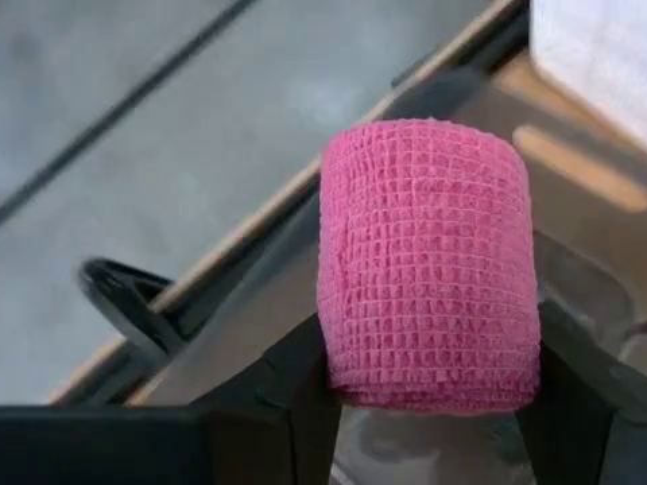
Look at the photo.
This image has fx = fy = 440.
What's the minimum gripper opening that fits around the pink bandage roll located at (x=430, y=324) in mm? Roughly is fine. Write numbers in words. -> Forty-three millimetres
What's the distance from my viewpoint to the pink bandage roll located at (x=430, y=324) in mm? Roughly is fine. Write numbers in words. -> Seventy-five millimetres
